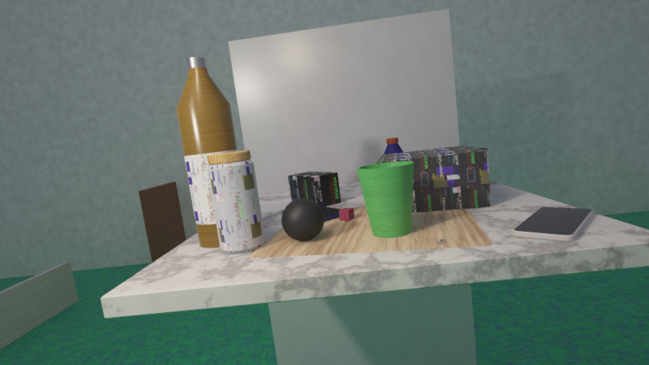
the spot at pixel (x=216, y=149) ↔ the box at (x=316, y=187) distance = 0.287 metres.
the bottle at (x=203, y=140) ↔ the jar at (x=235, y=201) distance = 0.122 metres.
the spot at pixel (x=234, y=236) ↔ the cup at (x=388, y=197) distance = 0.233 metres.
